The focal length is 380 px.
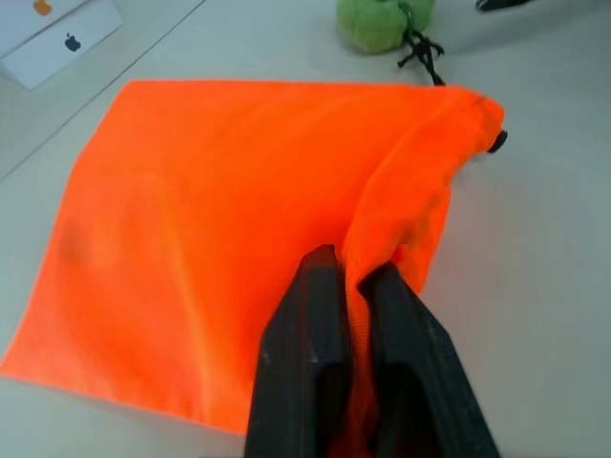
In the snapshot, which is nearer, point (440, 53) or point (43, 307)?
point (43, 307)

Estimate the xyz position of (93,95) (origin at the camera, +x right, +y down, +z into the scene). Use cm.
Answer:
(-15.1, -9.6, 26.5)

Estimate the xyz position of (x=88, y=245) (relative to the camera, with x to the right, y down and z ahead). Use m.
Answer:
(-0.085, 0.006, 0.146)

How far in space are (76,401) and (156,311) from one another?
0.050 m

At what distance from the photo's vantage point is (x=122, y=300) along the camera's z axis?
0.132 m

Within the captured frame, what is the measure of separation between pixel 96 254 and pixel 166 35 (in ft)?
0.723

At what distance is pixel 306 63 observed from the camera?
0.749 ft

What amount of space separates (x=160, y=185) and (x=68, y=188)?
5.7 cm

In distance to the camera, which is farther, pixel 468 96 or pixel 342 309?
pixel 468 96

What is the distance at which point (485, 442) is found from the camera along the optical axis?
5.4cm

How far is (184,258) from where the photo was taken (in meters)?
0.121

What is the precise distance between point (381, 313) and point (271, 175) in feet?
0.234

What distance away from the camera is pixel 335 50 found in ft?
0.755

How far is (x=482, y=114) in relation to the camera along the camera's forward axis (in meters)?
0.111

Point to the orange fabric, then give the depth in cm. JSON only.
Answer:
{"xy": [221, 191], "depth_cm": 12.8}

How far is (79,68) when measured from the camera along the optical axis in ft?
0.958

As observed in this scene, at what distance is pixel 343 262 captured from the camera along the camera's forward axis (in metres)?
0.078

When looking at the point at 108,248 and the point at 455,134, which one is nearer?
the point at 455,134
